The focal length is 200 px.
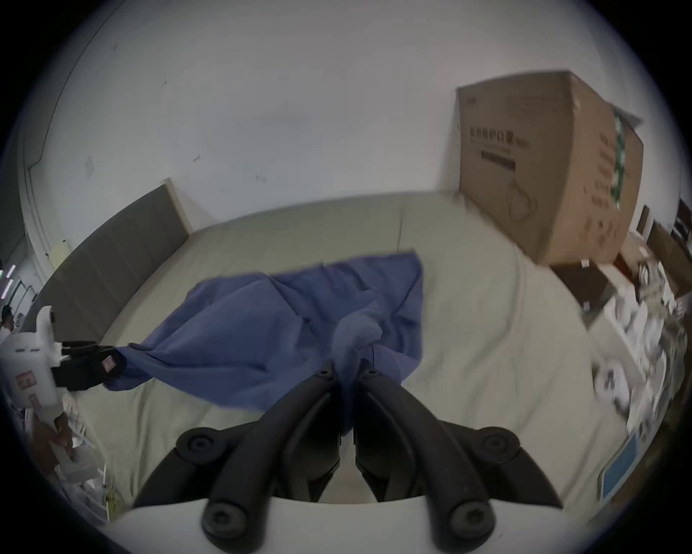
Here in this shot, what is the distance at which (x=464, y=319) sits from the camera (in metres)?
0.302

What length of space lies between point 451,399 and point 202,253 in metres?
0.894

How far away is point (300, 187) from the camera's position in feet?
2.865

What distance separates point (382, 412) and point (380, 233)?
20.77 inches

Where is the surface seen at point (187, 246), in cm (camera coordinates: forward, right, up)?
(81.1, -78.5, 15.1)

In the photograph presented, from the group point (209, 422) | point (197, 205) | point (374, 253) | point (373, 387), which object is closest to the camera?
point (373, 387)

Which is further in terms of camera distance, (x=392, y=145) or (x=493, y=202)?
(x=392, y=145)

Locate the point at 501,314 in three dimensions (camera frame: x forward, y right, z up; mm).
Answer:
(291, 276, -66)

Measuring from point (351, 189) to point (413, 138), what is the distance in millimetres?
361

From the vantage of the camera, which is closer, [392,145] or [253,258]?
[253,258]

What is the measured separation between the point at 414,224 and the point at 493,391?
0.486 meters

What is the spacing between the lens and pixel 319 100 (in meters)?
0.617

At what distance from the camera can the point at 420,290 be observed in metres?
0.345

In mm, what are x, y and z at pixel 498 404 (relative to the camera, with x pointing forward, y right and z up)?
(186, 202, -168)

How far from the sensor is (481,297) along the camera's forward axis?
33.0cm

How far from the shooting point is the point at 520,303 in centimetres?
29.8

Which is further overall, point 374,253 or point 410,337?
point 374,253

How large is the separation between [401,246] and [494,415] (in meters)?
0.407

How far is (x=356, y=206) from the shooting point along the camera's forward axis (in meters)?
0.746

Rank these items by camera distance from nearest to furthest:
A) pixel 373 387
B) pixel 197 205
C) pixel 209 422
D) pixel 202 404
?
pixel 373 387 → pixel 209 422 → pixel 202 404 → pixel 197 205

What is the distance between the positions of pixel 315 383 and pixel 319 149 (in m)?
0.905

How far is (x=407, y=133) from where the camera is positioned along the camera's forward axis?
2.264 ft

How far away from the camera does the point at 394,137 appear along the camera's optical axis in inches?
27.90
